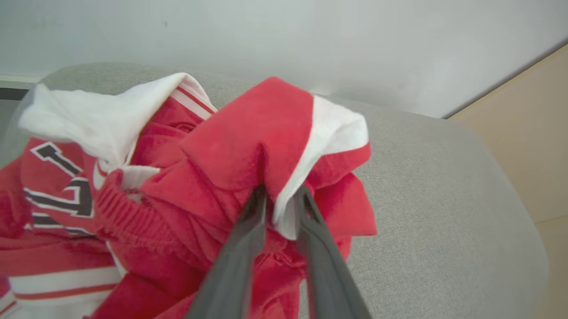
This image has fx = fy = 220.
Say the depth of pixel (57,21). Round it. -> Along the camera's viewing axis, pixel (57,21) is 33 centimetres out.
Under 50 centimetres from the camera, pixel (372,185)? Reply YES or NO. -> YES.
Say the depth of pixel (501,230). Round it. -> Pixel (501,230) lies at roughly 30 centimetres from the camera.
From this vantage point, how far off is pixel (447,242)? Round it. -> The distance between the lens and pixel (447,242) is 25 centimetres.
44 centimetres: is pixel (464,259) farther than that from the camera? Reply YES or NO. -> NO.
Which is closer to the camera if you compare pixel (192,40) and pixel (491,248)? -> Checking pixel (192,40) against pixel (491,248), the one with less depth is pixel (491,248).
